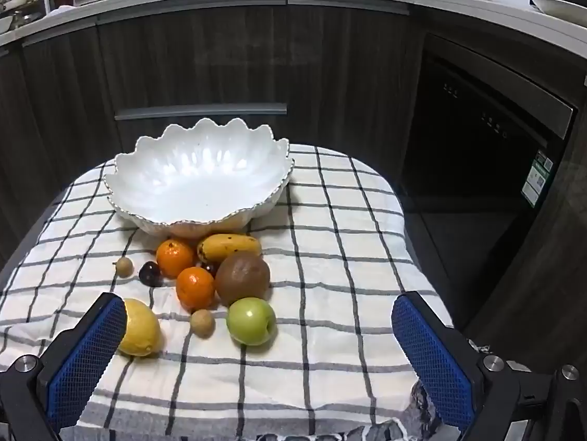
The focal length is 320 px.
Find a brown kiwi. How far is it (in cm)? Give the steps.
Pixel: (243, 275)
Edge pixels: (215, 283), (269, 269)
Apparent span = √((269 - 215)² + (283 - 269)²) = 56 px
True span ≈ 5.9 cm
Distance = focal length · true span / apparent span = 320 · 5.9 / 56 = 33.7 cm
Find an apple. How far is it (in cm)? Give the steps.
Pixel: (252, 322)
Edge pixels: (226, 321), (276, 321)
Apparent span = 276 - 226 = 50 px
True span ≈ 4.8 cm
Distance = focal length · true span / apparent span = 320 · 4.8 / 50 = 30.7 cm
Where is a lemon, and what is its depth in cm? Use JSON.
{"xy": [142, 338], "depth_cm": 26.9}
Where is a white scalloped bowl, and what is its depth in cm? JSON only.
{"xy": [191, 183], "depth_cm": 54.6}
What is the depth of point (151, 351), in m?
0.28
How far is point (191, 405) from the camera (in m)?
0.25
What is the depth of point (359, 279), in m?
0.37
